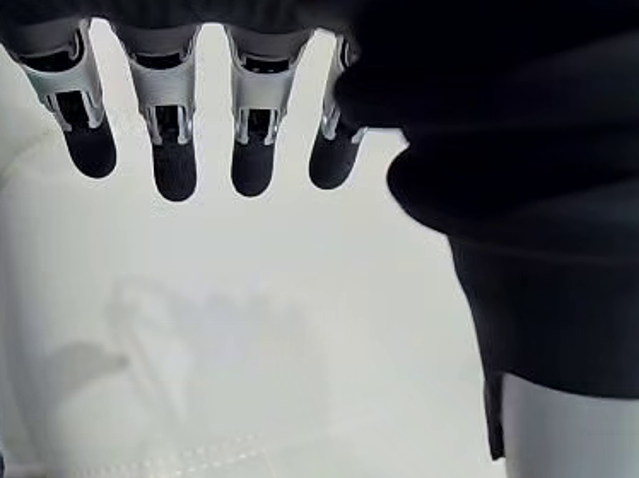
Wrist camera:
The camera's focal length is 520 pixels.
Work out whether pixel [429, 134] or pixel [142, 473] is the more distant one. pixel [142, 473]
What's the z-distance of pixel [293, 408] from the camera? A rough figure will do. ~0.26 m
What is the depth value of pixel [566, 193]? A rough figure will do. ~0.05 m
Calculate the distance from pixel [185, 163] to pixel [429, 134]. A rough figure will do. ~0.12 m
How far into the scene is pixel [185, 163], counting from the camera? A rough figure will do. ~0.16 m
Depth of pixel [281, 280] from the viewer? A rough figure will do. ~0.28 m
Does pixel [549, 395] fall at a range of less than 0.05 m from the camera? no
